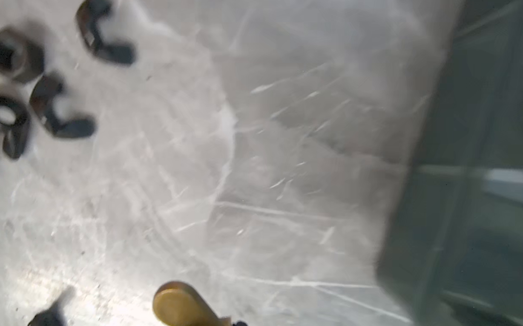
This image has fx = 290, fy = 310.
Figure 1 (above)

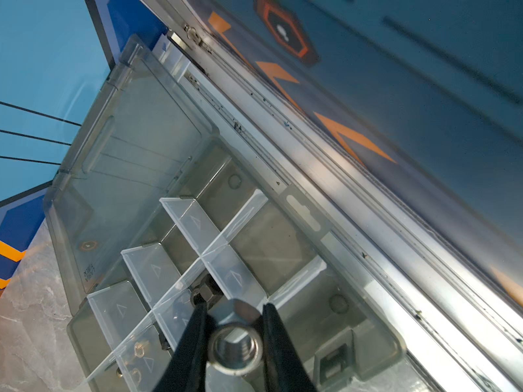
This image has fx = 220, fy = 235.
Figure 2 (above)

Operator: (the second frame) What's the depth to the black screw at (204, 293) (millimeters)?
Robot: 215mm.
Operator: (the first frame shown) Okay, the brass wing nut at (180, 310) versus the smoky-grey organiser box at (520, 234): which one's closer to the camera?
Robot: The brass wing nut.
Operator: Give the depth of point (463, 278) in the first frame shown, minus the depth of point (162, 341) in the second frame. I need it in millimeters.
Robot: -74mm.
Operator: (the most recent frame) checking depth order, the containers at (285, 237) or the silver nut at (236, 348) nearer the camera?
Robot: The silver nut.
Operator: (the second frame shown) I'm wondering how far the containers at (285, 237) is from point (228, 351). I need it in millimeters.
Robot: 145mm.
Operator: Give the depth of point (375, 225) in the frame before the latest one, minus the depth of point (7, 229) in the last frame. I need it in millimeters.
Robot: -142mm.
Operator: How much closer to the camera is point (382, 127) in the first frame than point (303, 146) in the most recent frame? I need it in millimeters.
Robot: 90mm.
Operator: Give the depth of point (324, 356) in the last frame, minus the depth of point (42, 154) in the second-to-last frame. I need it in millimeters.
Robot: 45mm.
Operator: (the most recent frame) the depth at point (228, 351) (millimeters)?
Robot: 75mm.
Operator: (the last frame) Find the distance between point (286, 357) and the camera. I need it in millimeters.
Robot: 59mm.
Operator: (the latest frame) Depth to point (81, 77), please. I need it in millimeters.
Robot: 257mm.
